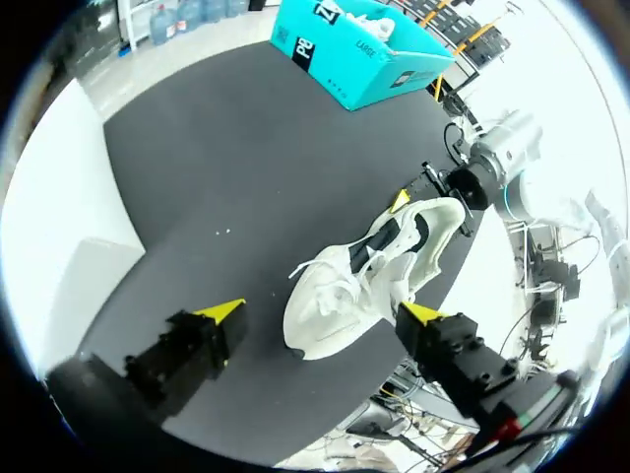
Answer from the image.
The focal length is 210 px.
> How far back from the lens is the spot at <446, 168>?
about 418 millimeters
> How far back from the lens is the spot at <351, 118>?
about 345 millimeters
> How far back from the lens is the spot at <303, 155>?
about 301 millimeters
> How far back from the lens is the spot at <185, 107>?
about 250 millimeters
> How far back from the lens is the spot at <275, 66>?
about 316 millimeters
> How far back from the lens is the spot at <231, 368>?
about 219 millimeters
